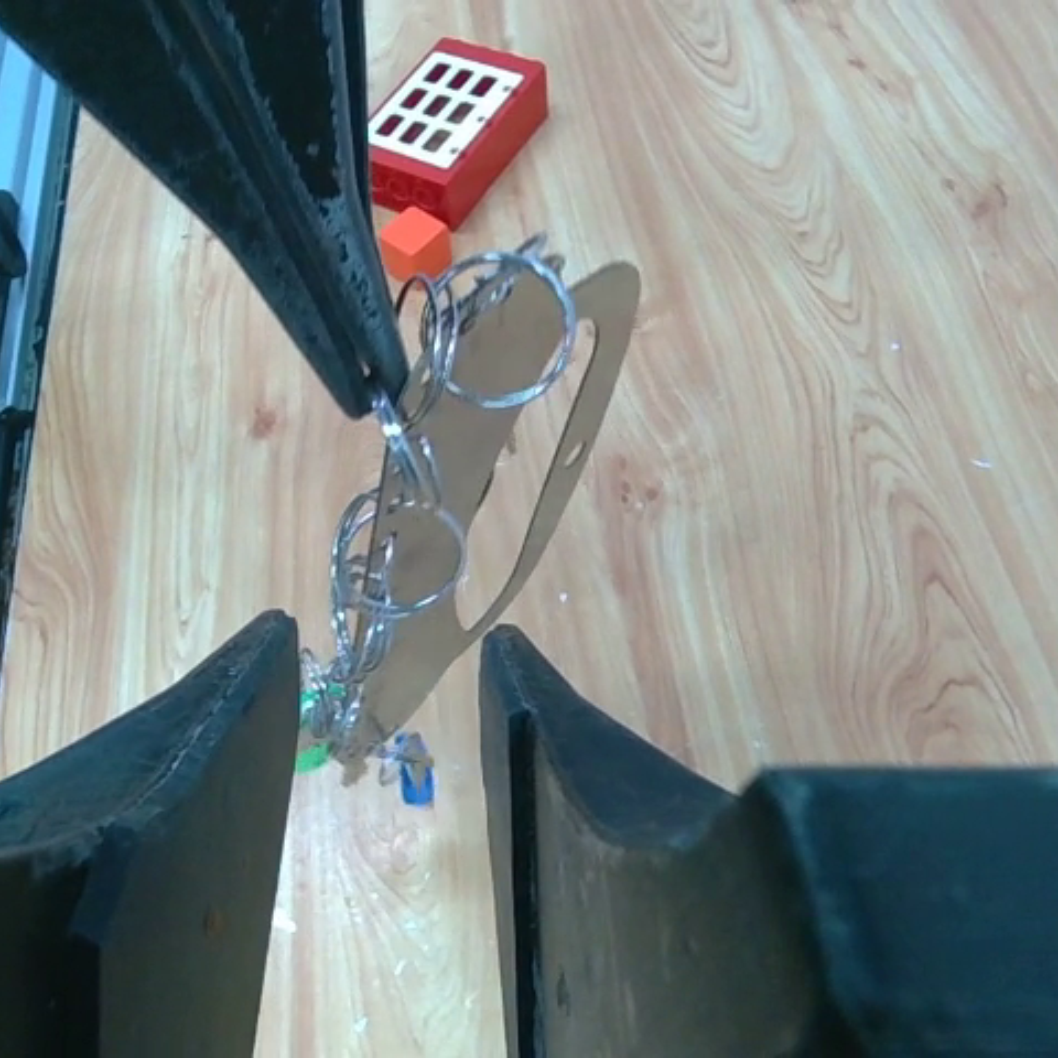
In real life, the red block located at column 457, row 120 is about 4.0 in long.
Width-wise, the red block located at column 457, row 120 comes in at 2.8 in.
